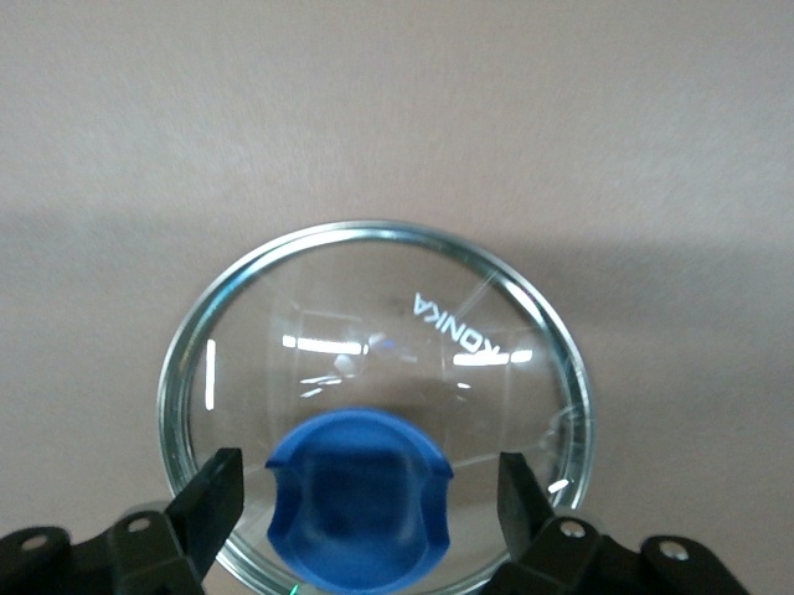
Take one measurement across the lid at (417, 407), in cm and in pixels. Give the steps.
Actual span ≈ 17.5 cm
Edge pixels: (159, 409), (589, 406)
Span in pixels = √((589 - 159)² + (409 - 406)²) = 430 px
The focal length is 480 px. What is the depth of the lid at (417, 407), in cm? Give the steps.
Depth = focal length × actual span / span in pixels = 480 × 17.5 / 430 = 19.5 cm
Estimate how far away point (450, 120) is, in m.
0.18
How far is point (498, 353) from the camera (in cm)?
19.1
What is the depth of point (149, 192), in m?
0.18
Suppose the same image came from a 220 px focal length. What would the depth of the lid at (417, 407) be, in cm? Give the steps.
Depth = focal length × actual span / span in pixels = 220 × 17.5 / 430 = 9.0 cm
